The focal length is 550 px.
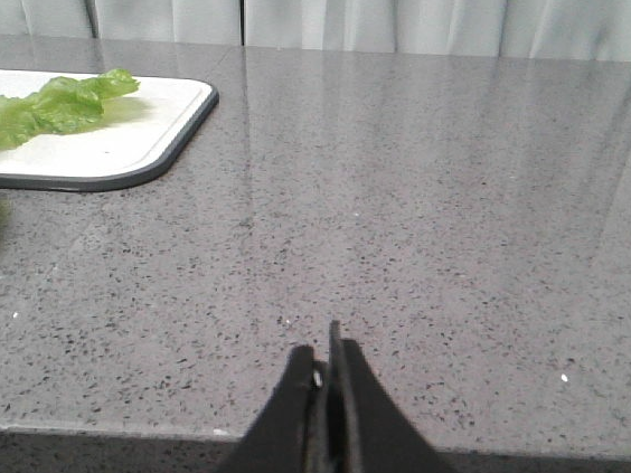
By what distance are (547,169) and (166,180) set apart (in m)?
0.269

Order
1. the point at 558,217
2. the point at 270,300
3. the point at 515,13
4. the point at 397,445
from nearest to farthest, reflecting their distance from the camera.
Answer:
the point at 397,445 → the point at 270,300 → the point at 558,217 → the point at 515,13

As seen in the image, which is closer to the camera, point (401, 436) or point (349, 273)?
point (401, 436)

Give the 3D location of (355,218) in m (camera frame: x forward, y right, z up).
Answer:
(0.325, 0.024, 0.011)

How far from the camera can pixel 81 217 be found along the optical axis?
0.312m

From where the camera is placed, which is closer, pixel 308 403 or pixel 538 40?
pixel 308 403

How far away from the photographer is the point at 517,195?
0.362 meters

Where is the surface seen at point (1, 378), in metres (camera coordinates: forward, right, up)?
(0.207, -0.116, -0.053)

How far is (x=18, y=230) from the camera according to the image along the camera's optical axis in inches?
11.70

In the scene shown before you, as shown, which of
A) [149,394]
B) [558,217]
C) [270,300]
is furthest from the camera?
[558,217]

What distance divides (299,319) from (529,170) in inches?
9.39

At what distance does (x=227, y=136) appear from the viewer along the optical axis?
43.2cm

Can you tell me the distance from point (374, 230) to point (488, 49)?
50.5cm

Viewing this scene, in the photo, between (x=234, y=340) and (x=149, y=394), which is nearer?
(x=149, y=394)

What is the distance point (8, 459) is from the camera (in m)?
0.190

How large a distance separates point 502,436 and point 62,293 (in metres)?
0.194

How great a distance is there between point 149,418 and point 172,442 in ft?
0.042

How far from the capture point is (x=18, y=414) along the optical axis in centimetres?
19.3

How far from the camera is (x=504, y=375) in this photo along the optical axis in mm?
219

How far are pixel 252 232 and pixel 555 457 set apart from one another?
183mm

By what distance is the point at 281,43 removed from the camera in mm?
735

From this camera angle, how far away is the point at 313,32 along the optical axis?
28.67 inches

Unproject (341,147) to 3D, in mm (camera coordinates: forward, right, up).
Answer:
(424, 20, 69)
